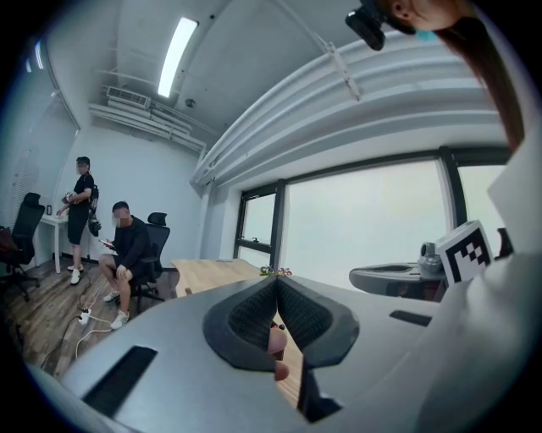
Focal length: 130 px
Query: Depth of the spot at pixel (334, 248) from the viewer? Roughly is fine.
Result: 108 centimeters
Query: The spot at pixel (252, 128) vs the spot at pixel (367, 136): is the first one nearer the camera?
Result: nope
Query: Which is farther from the spot the photo was taken from, the spot at pixel (301, 209) or the spot at pixel (269, 226)?
Result: the spot at pixel (269, 226)
Query: is the spot at pixel (372, 271) closer than 40 centimeters to the camera
Result: yep
Query: Report the point-to-point distance between the spot at pixel (269, 226) and the spot at pixel (367, 136). Roughly is fine.
Result: 141 centimeters
Query: Would you say the spot at pixel (237, 166) sits under 80 centimeters away from the camera?
Result: nope
